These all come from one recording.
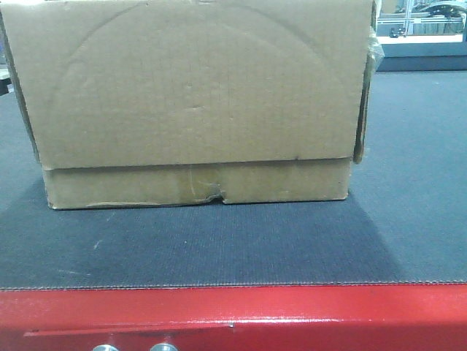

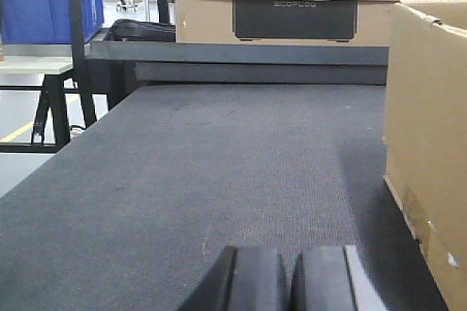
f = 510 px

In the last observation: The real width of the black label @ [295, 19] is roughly 0.074 m.
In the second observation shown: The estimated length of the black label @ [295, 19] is 0.242 m.
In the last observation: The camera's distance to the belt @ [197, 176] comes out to 0.593 m.
